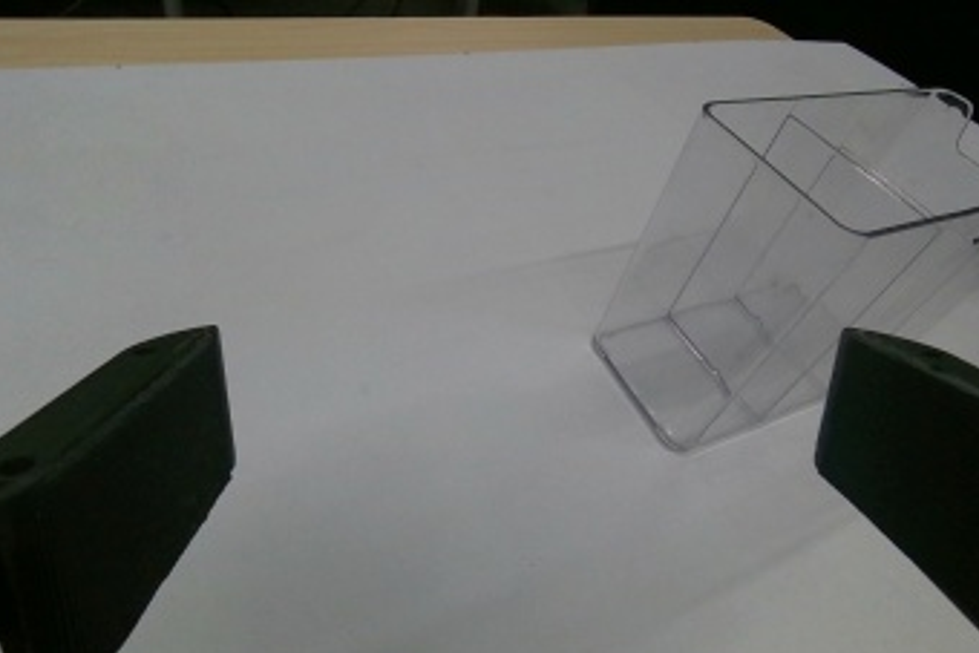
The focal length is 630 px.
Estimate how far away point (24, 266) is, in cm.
21.8
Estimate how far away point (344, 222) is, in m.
0.268
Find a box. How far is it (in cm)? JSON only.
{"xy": [807, 306], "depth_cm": 16.8}
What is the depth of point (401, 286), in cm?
25.0
